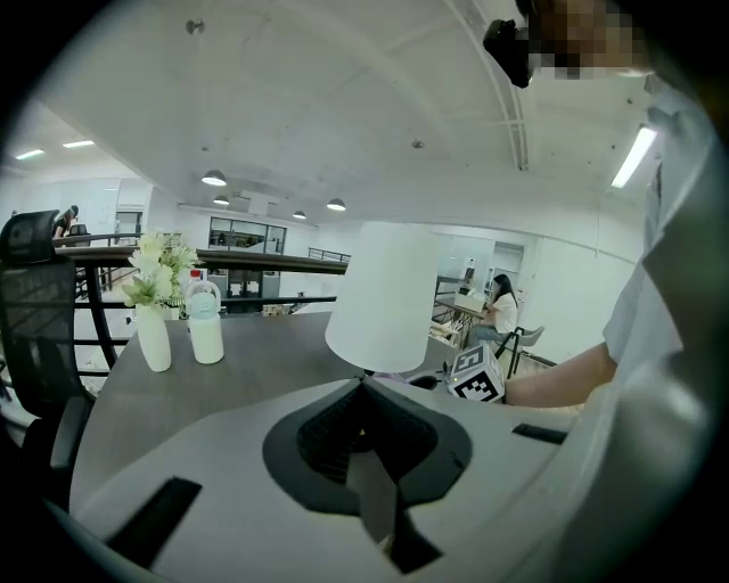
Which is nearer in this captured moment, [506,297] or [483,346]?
[483,346]

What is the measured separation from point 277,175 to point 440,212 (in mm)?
4806

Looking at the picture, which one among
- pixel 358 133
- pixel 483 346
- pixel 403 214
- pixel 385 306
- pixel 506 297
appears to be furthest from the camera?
pixel 403 214

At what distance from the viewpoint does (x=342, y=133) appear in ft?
8.833

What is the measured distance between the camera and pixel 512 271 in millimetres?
3847

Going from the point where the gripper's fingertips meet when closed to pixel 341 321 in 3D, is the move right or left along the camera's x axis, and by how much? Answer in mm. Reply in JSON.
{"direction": "left", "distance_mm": 38}

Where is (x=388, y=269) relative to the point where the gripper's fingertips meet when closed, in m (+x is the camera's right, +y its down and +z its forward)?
(0.020, -0.078, 0.085)

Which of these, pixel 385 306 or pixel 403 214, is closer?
pixel 385 306

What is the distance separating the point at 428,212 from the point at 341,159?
98.26 inches

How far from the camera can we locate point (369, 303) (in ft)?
0.652

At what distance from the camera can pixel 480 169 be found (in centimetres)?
264.6

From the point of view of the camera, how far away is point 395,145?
2850mm

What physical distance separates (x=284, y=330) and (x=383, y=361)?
1.845 ft

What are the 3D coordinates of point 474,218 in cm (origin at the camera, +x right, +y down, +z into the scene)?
(218.0, -143.7, 291.0)

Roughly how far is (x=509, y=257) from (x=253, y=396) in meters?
5.655

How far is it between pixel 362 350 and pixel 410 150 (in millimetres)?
4155

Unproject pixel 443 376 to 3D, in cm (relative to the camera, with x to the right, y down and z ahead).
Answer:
(14.7, 16.0, 28.2)

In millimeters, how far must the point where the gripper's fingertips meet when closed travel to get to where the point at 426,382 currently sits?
257

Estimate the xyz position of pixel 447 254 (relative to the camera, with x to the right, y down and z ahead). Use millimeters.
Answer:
(2499, -1087, 4831)

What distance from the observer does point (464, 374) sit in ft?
0.700

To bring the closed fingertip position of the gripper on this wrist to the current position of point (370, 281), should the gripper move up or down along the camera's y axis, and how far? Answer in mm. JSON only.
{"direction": "up", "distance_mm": 63}

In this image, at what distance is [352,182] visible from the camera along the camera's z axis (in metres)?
4.652

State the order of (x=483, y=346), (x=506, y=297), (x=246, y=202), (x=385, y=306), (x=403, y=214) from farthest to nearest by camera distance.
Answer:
(x=246, y=202)
(x=403, y=214)
(x=506, y=297)
(x=483, y=346)
(x=385, y=306)

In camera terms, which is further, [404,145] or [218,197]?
[218,197]

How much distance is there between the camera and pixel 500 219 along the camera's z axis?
2564mm

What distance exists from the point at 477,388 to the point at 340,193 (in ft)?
20.433

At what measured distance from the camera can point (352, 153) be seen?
3.294 m
